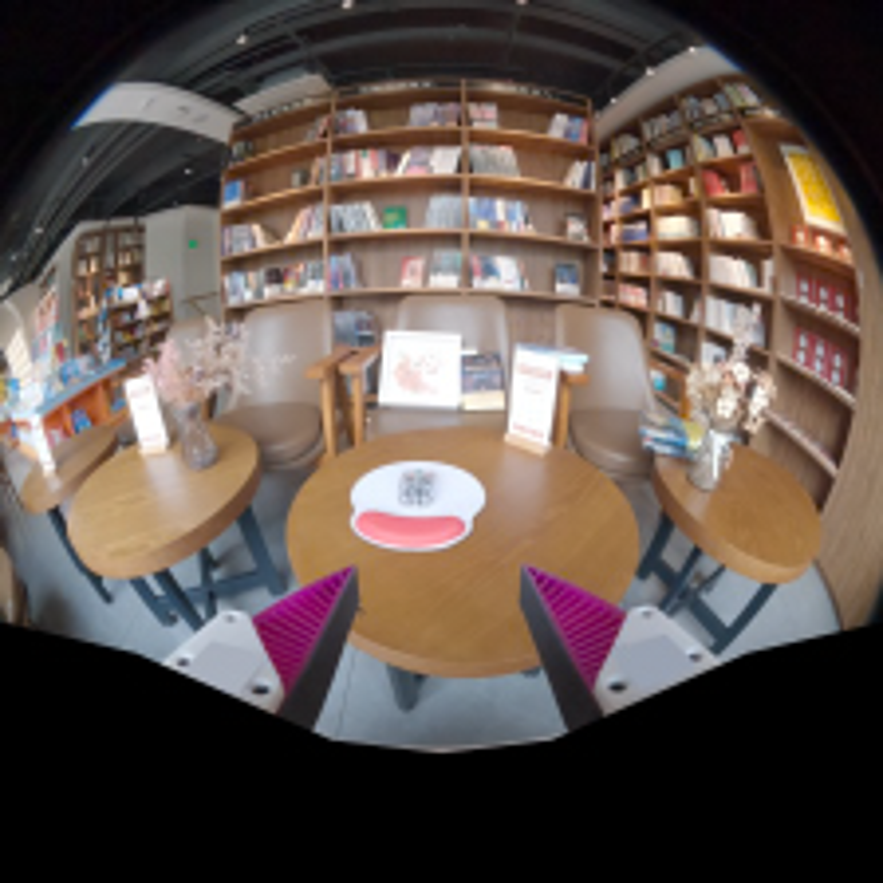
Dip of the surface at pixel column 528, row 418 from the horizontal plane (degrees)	90
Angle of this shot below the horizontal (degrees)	27
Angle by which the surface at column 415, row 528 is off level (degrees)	4
